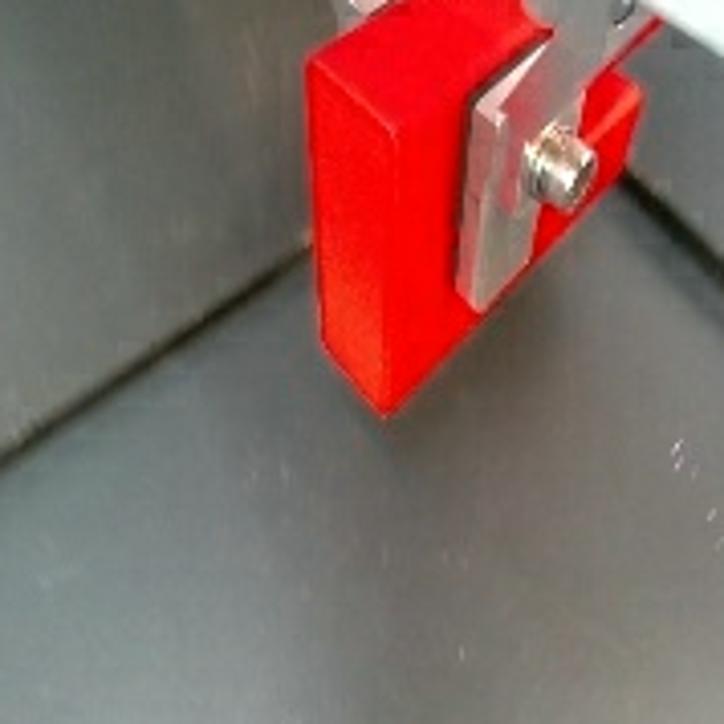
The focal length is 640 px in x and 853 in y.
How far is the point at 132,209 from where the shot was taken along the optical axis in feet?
0.583

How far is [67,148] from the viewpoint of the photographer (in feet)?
0.553

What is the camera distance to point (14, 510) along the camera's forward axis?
170mm

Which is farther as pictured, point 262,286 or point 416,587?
point 262,286

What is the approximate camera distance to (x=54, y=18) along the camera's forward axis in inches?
6.45

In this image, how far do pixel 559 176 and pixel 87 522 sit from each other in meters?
0.132

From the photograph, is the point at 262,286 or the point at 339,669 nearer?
the point at 339,669

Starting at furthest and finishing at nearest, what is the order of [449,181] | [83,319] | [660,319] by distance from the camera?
[660,319] > [83,319] > [449,181]

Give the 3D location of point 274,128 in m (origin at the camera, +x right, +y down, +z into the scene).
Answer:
(-0.026, -0.053, 0.194)

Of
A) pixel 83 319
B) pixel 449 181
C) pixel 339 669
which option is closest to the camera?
pixel 449 181

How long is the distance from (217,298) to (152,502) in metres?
0.048

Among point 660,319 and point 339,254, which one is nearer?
point 339,254

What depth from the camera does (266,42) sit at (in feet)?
0.623

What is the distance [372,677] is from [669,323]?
0.127 meters

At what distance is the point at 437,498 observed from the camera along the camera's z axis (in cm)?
17.3

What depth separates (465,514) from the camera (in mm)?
171

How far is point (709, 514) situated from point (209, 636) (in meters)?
0.135

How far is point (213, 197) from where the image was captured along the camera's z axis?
0.616 ft

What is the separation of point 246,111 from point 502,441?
10.4cm

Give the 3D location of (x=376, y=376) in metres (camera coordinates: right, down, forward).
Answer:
(0.004, 0.003, 0.152)

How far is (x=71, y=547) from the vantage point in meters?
0.165

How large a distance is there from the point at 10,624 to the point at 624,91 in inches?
7.41

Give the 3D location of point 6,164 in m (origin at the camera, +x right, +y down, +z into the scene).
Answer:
(-0.089, -0.037, 0.163)
